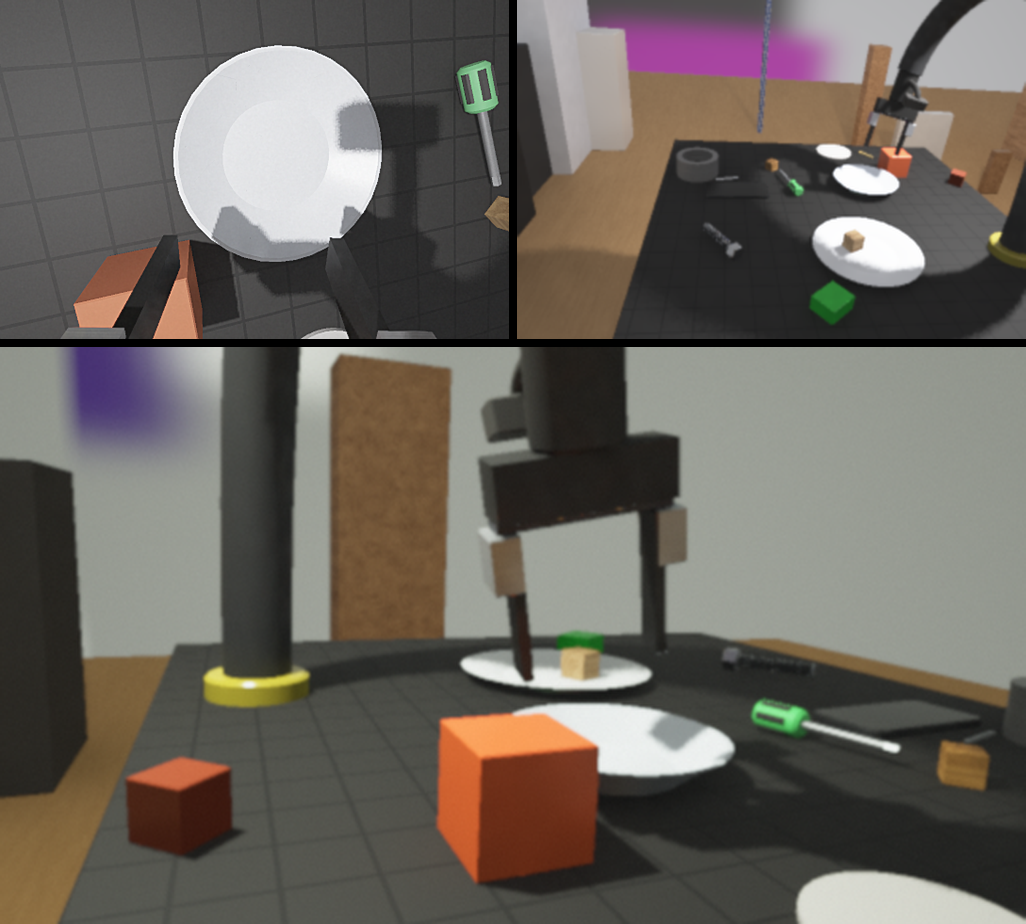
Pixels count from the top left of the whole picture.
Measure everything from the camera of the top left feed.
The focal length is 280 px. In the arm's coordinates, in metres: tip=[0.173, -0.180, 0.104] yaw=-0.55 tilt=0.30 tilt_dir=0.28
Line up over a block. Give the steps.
Block: pixel (121, 284)
Where the gripper would land: (234, 210)
Offset right in the picture: about -0.073 m
Offset up in the picture: about -0.031 m
Picture right, in the arm's axes = (cos(yaw), sin(yaw)) = (cos(-0.55), sin(-0.55)) = (0.853, -0.523)
Picture up, in the arm's axes = (-sin(yaw), cos(yaw)) = (0.523, 0.853)
Move = offset right * picture right + offset up * picture up = -0.073 * (0.853, -0.523) + (-0.031) * (0.523, 0.853) = (-0.078, 0.012) m
Target = tip + move = (0.173, -0.180) + (-0.078, 0.012) = (0.095, -0.168) m
Length of the move = sqrt((-0.078)^2 + 0.012^2) = 0.079 m
Lined up already (within 0.02 m)? 0.079 >= 0.02, so no
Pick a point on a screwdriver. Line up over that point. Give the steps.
Screwdriver: pixel (479, 101)
Where the gripper would land: (234, 210)
Offset right in the picture: about 0.209 m
Offset up in the picture: about 0.091 m
Picture right, in the arm's axes = (cos(yaw), sin(yaw)) = (cos(-0.55), sin(-0.55)) = (0.853, -0.523)
Picture up, in the arm's axes = (-sin(yaw), cos(yaw)) = (0.523, 0.853)
Move = offset right * picture right + offset up * picture up = 0.209 * (0.853, -0.523) + 0.091 * (0.523, 0.853) = (0.226, -0.032) m
Target = tip + move = (0.173, -0.180) + (0.226, -0.032) = (0.399, -0.212) m
Length of the move = sqrt(0.226^2 + (-0.032)^2) = 0.228 m
Lined up already (within 0.02 m)? 0.228 >= 0.02, so no
